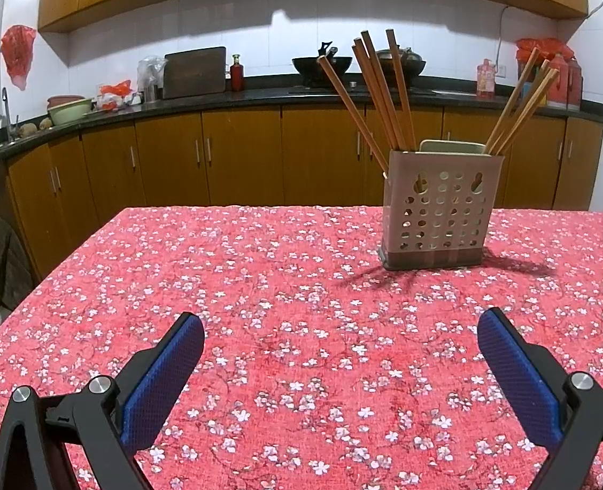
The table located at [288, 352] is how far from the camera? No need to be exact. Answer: Estimated at 28 centimetres.
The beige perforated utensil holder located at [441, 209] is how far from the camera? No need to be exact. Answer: Estimated at 34 centimetres.
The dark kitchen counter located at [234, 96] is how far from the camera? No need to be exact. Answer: Estimated at 150 centimetres.
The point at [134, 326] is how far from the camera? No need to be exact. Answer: Estimated at 30 centimetres.
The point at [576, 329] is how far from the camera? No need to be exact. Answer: Estimated at 24 centimetres.
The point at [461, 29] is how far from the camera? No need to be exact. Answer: Estimated at 158 centimetres.
